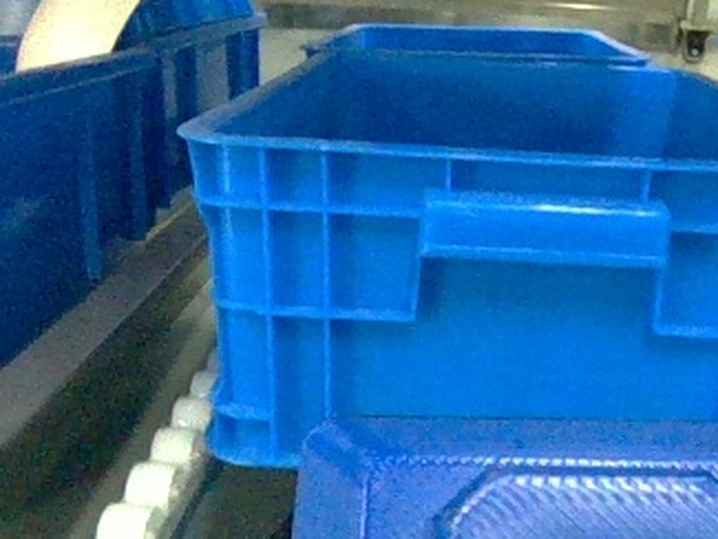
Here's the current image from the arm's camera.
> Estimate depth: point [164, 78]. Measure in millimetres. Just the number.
817
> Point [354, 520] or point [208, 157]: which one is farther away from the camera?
point [208, 157]
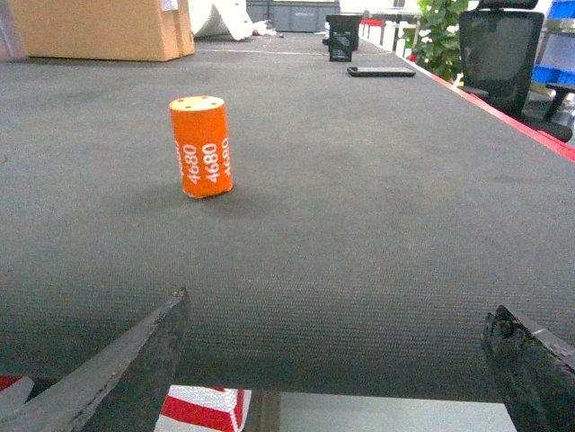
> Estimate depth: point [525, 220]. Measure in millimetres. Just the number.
306
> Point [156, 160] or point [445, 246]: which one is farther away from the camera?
point [156, 160]
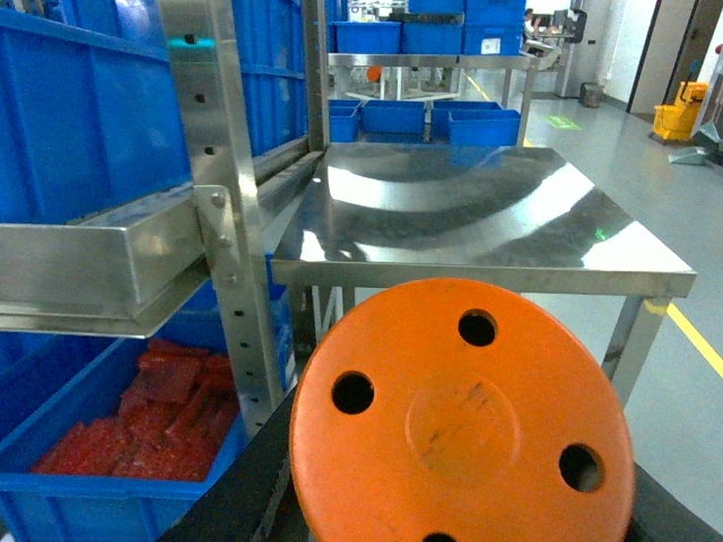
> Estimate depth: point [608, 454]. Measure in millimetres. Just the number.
64
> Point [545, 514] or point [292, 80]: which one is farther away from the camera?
point [292, 80]
